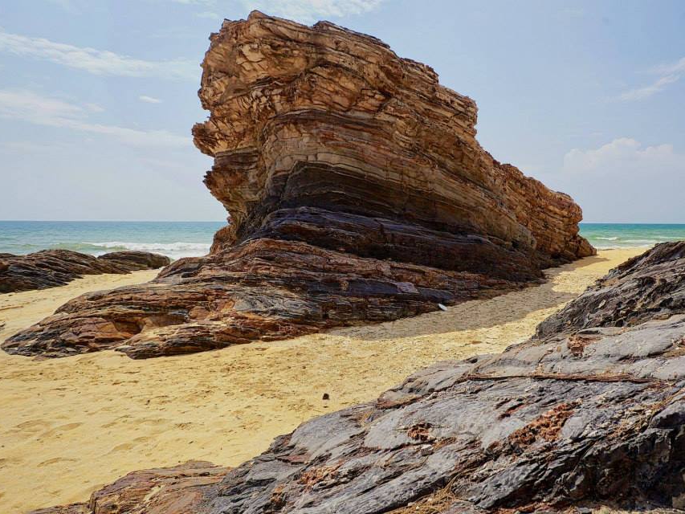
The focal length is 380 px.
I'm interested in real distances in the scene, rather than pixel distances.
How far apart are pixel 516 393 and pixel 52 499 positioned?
15.6 feet

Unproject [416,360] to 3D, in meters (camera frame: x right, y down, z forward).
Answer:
(1.47, 2.06, 7.69)

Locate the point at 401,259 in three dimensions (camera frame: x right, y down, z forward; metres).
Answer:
(1.99, 0.09, 13.11)

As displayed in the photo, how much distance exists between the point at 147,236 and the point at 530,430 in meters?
77.9

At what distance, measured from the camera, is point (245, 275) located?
1126 centimetres

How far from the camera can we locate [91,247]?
141 ft

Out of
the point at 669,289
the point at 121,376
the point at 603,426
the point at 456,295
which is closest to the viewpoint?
the point at 603,426

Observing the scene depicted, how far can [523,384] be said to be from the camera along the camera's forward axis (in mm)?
2982

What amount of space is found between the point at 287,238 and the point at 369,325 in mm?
4006

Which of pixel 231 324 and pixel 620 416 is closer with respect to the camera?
pixel 620 416

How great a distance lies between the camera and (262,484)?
124 inches

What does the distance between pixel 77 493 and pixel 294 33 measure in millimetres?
13809

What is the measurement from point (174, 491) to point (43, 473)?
222 centimetres

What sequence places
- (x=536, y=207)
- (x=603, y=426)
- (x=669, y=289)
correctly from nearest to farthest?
(x=603, y=426)
(x=669, y=289)
(x=536, y=207)

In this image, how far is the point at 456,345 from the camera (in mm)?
8391

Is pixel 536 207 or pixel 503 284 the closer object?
pixel 503 284

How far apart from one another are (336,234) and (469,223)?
5.74 meters

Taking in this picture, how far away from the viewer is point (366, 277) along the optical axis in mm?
11812

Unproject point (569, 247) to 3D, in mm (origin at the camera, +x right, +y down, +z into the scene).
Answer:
(13983, -573, 23820)

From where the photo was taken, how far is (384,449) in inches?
112

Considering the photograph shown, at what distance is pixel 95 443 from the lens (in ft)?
16.6

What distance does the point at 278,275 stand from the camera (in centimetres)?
1134

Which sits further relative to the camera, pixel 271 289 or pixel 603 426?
pixel 271 289
